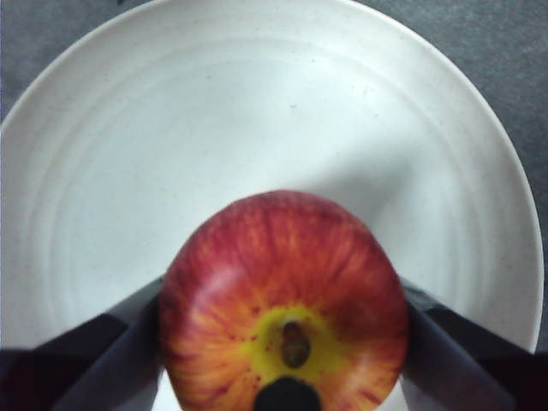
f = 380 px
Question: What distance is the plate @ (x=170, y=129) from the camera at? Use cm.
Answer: 16.9 cm

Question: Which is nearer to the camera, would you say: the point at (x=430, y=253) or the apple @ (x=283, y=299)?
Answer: The apple @ (x=283, y=299)

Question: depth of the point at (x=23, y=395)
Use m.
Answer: 0.060 m

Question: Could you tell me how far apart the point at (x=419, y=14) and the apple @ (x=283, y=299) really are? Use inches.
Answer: 5.9 in

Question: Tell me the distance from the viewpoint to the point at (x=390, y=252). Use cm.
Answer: 15.8 cm

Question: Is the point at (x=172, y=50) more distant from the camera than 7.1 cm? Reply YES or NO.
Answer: YES

